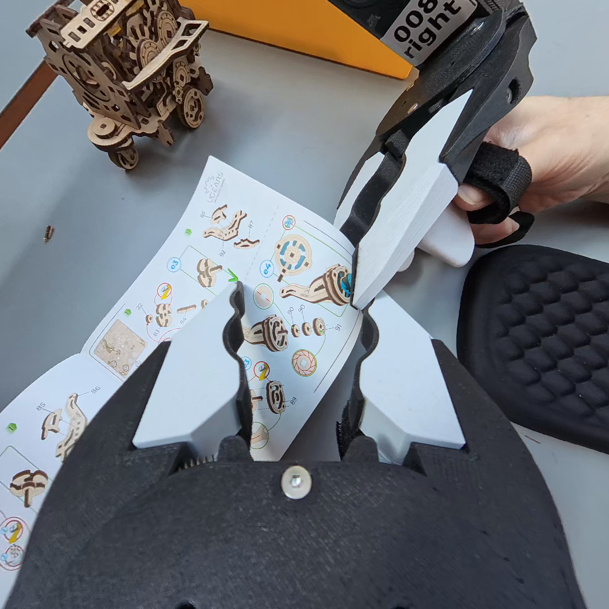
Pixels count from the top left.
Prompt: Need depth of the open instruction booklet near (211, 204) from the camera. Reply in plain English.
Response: Depth: 0.165 m.

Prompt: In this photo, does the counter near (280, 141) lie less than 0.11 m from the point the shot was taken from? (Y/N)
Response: N.

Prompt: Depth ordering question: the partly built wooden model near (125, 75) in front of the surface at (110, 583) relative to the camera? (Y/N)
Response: N.

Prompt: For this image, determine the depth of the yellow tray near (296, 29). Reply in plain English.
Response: Estimated at 0.221 m.

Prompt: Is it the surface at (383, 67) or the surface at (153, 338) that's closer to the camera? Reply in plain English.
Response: Pretty sure it's the surface at (153, 338).

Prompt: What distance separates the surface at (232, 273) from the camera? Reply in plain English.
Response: It's about 0.157 m away.

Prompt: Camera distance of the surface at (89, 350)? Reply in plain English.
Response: Around 0.163 m.

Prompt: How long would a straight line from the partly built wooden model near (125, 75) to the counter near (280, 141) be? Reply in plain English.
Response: Straight line: 0.107 m.

